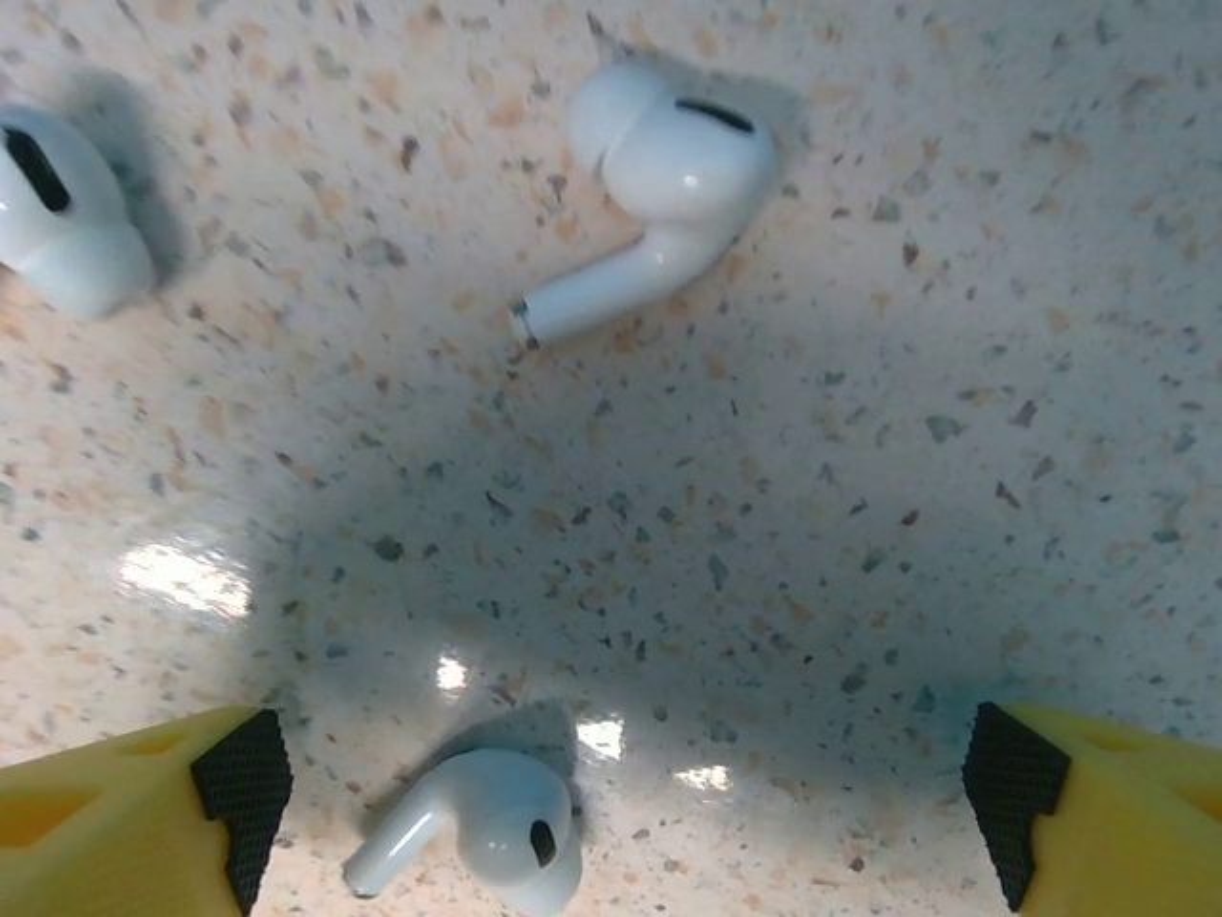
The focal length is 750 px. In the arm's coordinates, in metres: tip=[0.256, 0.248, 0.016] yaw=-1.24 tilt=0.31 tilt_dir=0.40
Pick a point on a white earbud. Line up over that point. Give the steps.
White earbud: pixel (478, 831)
Going straight down, the gripper lands at: (625, 719)
Offset right in the picture ~ -0.018 m
Offset up in the picture ~ -0.010 m
Picture right, in the arm's axes = (cos(yaw), sin(yaw)) = (cos(-1.24), sin(-1.24)) = (0.325, -0.946)
Picture up, in the arm's axes = (-sin(yaw), cos(yaw)) = (0.946, 0.325)
Move = offset right * picture right + offset up * picture up = -0.018 * (0.325, -0.946) + (-0.010) * (0.946, 0.325) = (-0.015, 0.014) m
Goal = tip + move = (0.256, 0.248) + (-0.015, 0.014) = (0.241, 0.262) m
Distance to move = sqrt((-0.015)**2 + 0.014**2) = 0.021 m
Lined up already (within 0.02 m)? 0.021 >= 0.02, so no
